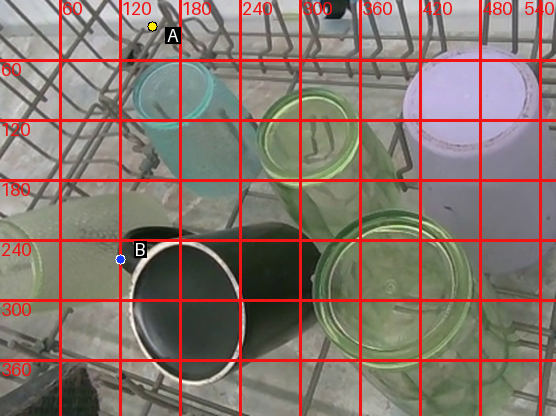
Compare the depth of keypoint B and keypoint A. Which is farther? keypoint A
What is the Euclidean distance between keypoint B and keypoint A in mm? 445 millimetres
